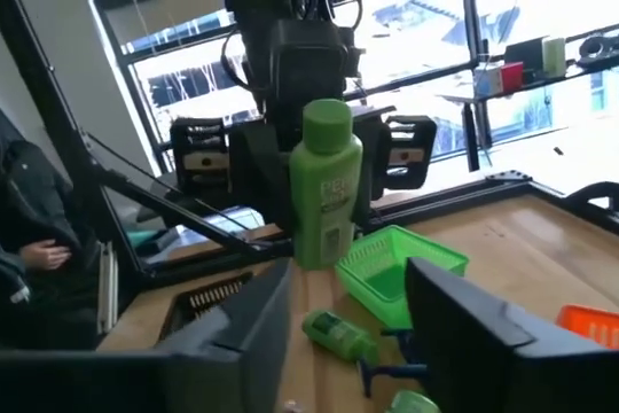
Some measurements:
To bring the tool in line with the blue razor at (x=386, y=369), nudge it right.
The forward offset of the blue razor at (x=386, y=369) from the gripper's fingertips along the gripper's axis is 6.5 in.
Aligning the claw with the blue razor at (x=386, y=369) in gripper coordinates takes 2.0 in right and 7.9 in down.
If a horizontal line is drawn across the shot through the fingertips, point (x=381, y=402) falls below it.
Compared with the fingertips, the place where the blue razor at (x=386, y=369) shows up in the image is lower.
